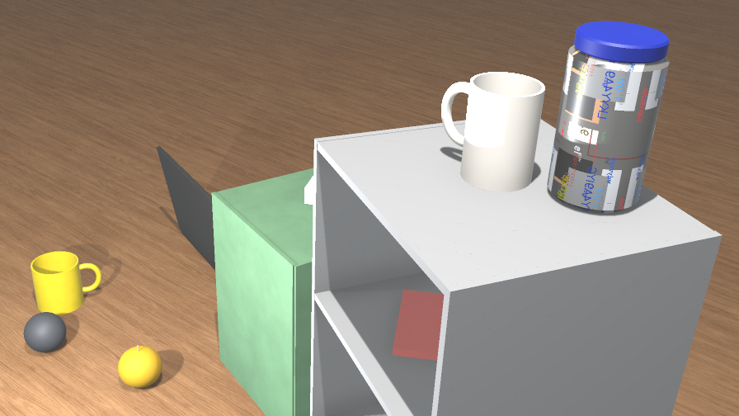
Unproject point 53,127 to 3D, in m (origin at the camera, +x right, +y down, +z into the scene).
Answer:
(-0.866, -0.220, 2.266)

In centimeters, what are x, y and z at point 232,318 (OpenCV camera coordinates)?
(-22.0, 17.6, 132.3)

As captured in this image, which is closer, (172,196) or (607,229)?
(607,229)

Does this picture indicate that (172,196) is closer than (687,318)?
No

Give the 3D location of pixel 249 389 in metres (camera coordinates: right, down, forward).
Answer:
(-0.194, 0.292, 1.334)

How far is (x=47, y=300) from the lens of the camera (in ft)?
4.90

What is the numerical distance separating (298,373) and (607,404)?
1.754ft

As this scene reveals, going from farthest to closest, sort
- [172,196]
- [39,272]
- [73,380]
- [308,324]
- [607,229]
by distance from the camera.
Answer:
[172,196], [39,272], [73,380], [308,324], [607,229]

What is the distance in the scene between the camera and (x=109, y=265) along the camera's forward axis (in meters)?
1.67

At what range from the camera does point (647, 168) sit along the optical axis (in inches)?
86.71

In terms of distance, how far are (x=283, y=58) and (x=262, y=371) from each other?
1804 mm

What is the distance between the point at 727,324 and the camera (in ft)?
5.18

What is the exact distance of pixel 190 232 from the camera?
171.4 cm

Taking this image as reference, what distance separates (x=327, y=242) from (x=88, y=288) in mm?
806

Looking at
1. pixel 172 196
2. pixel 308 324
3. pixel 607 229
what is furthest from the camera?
pixel 172 196

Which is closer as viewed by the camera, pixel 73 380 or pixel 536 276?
pixel 536 276

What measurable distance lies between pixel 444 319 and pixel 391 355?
0.23 m

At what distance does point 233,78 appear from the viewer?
8.796ft

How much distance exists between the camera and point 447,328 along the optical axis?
62.8cm

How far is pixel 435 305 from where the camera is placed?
0.91 m

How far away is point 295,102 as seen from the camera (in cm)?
251.6

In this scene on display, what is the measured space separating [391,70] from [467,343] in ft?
7.41

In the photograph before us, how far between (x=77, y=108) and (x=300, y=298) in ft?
5.04
